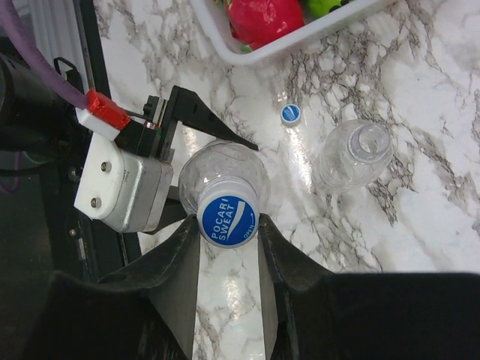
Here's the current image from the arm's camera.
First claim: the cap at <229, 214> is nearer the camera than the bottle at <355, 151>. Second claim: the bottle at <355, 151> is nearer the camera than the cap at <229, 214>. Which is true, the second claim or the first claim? the first claim
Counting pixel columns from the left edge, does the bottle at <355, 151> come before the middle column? no
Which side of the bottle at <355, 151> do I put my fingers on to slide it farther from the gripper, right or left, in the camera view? left
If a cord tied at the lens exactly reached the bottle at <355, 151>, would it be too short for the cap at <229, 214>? no
